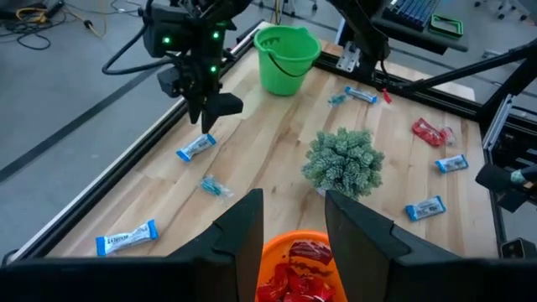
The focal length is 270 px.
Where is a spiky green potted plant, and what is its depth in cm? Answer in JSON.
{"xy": [341, 169], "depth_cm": 46.1}
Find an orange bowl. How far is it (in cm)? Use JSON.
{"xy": [299, 247], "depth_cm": 37.0}
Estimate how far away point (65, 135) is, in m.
1.61
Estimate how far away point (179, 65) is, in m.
0.46
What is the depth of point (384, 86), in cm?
81.6
